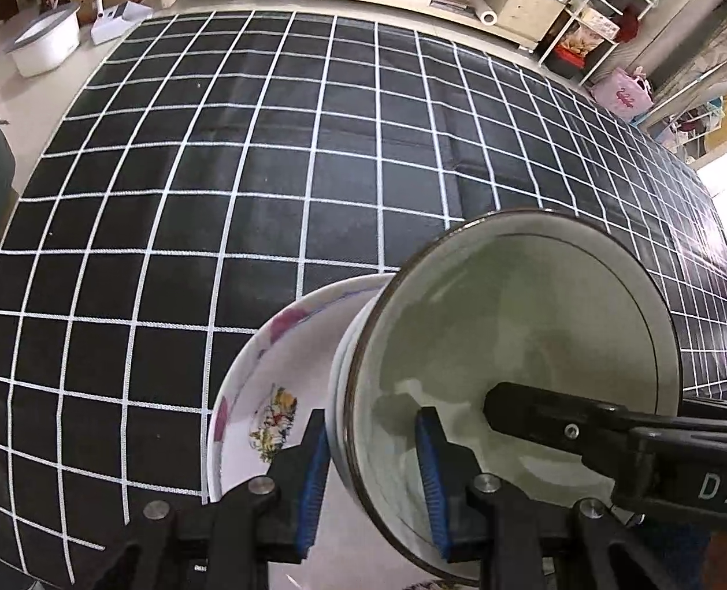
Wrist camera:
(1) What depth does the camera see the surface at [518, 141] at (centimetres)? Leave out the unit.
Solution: 31.4
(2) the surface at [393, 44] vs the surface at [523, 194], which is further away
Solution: surface at [393, 44]
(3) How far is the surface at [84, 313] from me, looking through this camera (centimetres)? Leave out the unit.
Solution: 16.9
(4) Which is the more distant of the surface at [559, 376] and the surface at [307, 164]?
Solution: surface at [307, 164]
